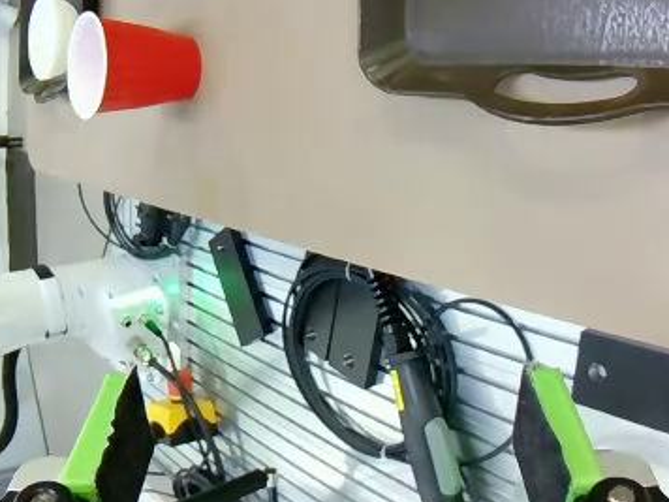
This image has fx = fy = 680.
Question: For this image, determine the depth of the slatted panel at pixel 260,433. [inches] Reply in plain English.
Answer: The estimated depth of the slatted panel at pixel 260,433 from the camera is 35.6 inches.

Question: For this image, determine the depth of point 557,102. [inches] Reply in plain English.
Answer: The estimated depth of point 557,102 from the camera is 13.9 inches.

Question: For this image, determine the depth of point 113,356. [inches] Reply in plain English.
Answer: The estimated depth of point 113,356 from the camera is 39.8 inches.

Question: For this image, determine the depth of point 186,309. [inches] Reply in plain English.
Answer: The estimated depth of point 186,309 from the camera is 39.4 inches.

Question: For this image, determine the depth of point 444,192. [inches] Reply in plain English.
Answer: The estimated depth of point 444,192 from the camera is 16.9 inches.

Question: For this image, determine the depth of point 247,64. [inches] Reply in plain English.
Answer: The estimated depth of point 247,64 from the camera is 22.4 inches.

